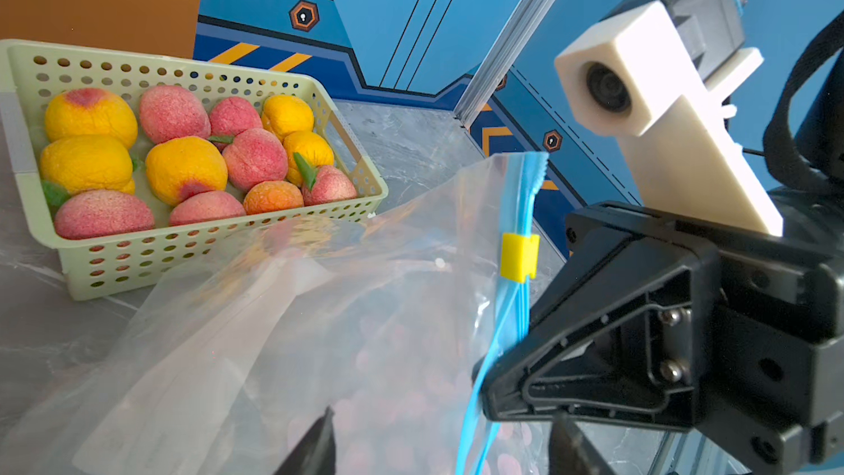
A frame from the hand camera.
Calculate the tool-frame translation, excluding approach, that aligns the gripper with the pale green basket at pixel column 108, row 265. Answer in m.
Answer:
Left: 0.253m, down: 0.068m.
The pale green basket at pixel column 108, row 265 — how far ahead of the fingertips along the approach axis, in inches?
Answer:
6.9in.
